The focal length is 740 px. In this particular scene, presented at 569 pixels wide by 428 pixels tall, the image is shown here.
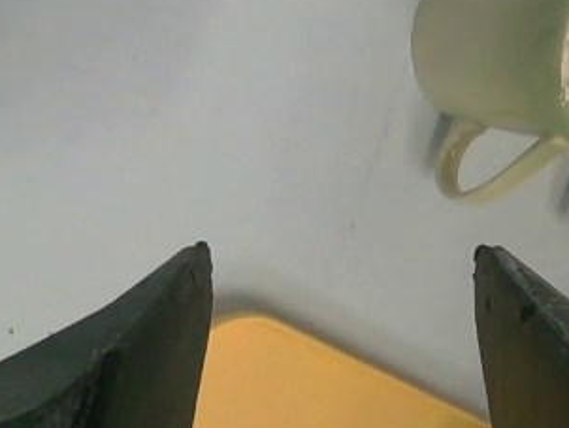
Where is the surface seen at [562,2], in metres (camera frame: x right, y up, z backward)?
(0.110, 0.083, -0.278)

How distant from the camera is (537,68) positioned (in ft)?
0.94

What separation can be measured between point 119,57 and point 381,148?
133 mm

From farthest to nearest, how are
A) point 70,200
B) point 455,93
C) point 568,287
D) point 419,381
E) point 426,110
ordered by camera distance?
1. point 568,287
2. point 419,381
3. point 426,110
4. point 455,93
5. point 70,200

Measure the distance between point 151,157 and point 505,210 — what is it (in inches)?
8.19

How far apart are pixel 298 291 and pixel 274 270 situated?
1.8cm

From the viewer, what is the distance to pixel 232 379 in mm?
346

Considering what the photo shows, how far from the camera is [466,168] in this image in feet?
1.26

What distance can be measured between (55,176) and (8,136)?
0.074 feet

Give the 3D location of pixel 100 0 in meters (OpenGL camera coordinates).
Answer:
(-0.068, 0.079, -0.276)

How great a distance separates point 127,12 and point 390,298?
0.639 ft

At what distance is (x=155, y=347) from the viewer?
0.365 feet

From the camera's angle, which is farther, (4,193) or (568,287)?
(568,287)

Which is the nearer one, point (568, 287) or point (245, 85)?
point (245, 85)

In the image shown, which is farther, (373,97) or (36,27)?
(373,97)

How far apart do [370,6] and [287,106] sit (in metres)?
0.06

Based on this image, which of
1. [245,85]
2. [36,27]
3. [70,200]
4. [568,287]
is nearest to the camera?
[36,27]

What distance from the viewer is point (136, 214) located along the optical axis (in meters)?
0.30

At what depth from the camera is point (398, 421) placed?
1.332ft

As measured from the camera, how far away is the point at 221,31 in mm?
300

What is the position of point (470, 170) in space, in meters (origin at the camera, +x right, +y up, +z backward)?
(0.099, 0.023, -0.386)

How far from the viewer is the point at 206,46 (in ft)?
0.98

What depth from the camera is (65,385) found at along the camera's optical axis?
3.36 inches
